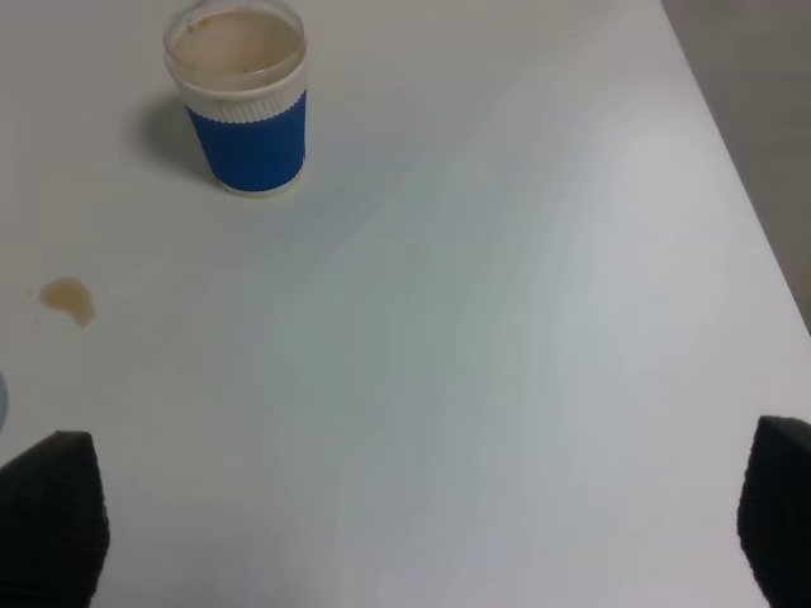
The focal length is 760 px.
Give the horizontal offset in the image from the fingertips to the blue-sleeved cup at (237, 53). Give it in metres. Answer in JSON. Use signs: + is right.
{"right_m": -0.097}
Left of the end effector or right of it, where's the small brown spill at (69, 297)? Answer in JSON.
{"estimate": "left"}
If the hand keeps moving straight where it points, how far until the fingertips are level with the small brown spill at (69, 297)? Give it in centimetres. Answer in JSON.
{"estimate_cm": 28.4}
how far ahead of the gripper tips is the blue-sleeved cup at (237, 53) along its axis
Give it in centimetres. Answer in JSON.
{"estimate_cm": 36.1}
